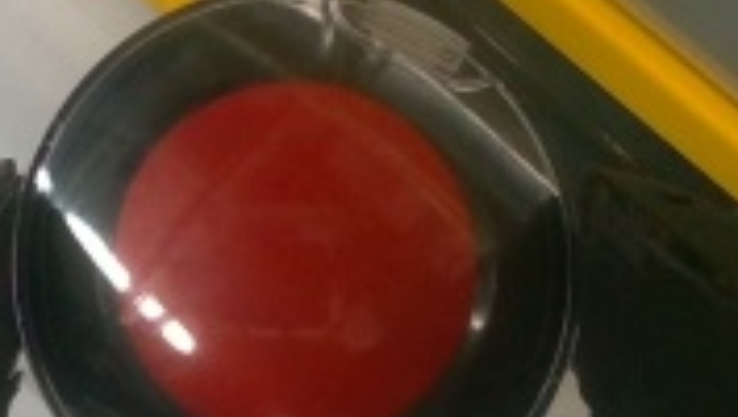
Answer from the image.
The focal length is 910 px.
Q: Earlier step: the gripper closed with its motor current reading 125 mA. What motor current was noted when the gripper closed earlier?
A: The motor current noted was 125 mA.
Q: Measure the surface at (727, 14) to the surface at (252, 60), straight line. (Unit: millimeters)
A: 78
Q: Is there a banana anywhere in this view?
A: No, there isn't.
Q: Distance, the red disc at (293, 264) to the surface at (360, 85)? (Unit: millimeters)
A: 18
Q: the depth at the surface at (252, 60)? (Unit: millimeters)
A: 85
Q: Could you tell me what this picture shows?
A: It is a blurry close-up of a round red surface under a shiny, clear circular cover with a dark surround, with yellow edging in the upper corner and dark shapes at the sides.
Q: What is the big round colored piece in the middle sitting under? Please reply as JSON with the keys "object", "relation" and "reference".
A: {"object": "red disc", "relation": "under", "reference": "clear round cover"}
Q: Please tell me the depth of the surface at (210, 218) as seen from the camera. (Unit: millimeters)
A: 82
